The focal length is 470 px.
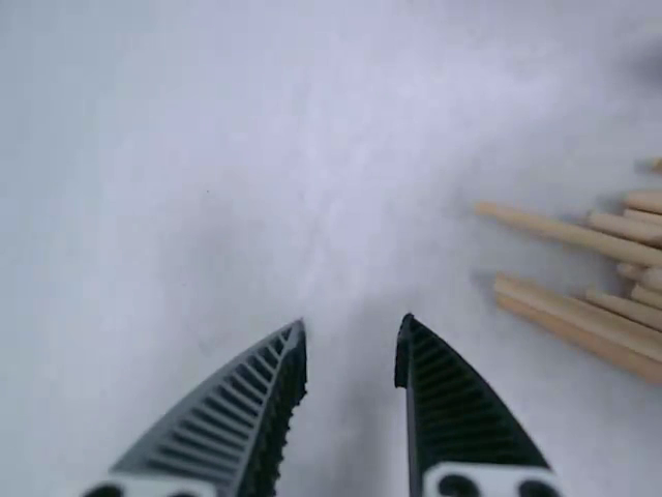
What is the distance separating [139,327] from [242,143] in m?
0.087

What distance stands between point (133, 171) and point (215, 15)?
0.092 m

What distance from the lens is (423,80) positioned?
0.182 meters

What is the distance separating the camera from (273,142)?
0.644 feet

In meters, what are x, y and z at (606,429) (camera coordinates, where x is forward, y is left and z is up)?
(0.124, -0.073, -0.048)

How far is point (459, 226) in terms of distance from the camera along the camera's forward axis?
0.513ft

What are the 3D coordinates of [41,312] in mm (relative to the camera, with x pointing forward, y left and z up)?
(205, 127, -28)

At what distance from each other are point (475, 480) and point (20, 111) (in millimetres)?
301

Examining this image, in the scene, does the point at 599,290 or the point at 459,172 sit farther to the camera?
the point at 459,172

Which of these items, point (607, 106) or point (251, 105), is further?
point (251, 105)

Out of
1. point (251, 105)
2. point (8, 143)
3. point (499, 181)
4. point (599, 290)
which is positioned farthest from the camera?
point (8, 143)

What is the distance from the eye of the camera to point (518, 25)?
17.7 centimetres

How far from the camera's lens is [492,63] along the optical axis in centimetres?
17.5

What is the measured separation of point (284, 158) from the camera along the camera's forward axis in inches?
7.52

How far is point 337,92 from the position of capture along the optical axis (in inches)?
7.65

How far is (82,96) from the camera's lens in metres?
0.252

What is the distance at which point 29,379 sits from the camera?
0.194 meters

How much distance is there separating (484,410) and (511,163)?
9.4cm

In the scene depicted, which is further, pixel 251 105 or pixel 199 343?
pixel 251 105

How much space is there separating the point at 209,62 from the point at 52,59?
0.385 ft

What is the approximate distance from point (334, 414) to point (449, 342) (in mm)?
43

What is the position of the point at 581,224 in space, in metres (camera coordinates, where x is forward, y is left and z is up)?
(0.144, -0.077, 0.007)

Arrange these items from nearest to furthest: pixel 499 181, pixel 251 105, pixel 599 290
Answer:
pixel 599 290 → pixel 499 181 → pixel 251 105
